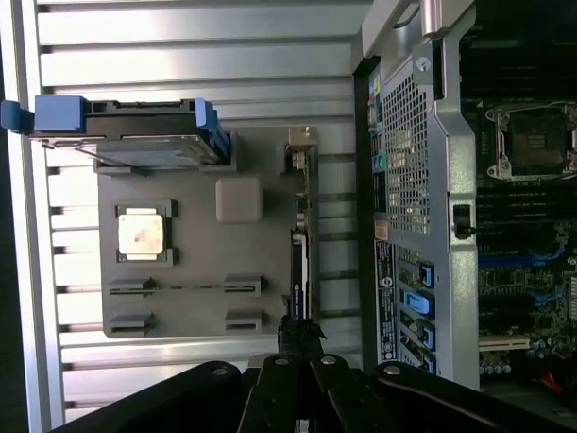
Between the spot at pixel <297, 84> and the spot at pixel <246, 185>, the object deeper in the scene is the spot at pixel <297, 84>.
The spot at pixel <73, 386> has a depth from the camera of 373 millimetres.
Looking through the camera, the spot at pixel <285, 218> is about 373 millimetres away.
